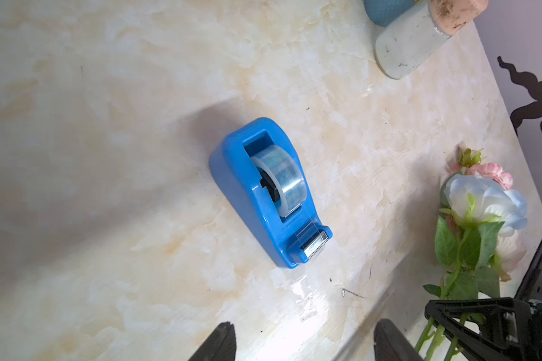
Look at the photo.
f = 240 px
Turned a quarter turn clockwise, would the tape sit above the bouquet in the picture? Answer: yes
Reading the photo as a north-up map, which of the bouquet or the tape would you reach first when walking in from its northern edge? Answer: the tape
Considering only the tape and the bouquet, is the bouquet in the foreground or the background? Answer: the background
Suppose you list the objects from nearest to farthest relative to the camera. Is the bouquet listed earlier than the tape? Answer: no
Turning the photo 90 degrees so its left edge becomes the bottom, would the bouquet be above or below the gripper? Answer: above
